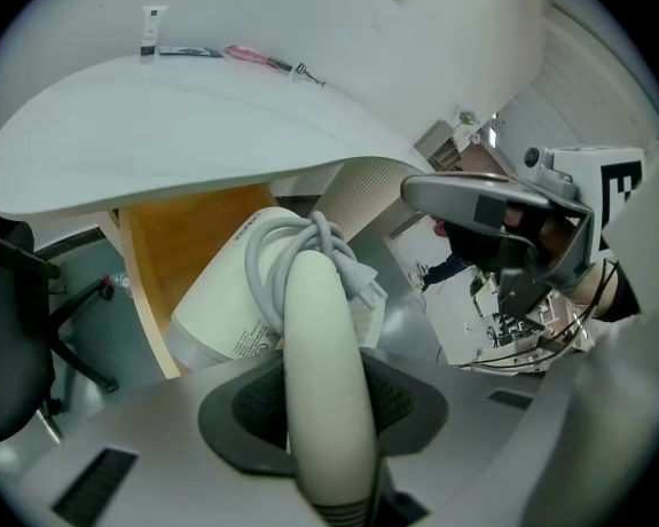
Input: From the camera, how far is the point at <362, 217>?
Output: It's about 81.9 centimetres away.
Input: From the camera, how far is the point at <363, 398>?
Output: It's about 6.8 centimetres away.
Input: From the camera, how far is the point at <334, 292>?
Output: It's about 9.8 centimetres away.
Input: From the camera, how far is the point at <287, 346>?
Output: It's about 8.1 centimetres away.
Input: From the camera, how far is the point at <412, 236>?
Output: It's about 213.7 centimetres away.
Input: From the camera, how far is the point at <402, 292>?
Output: It's about 151.9 centimetres away.
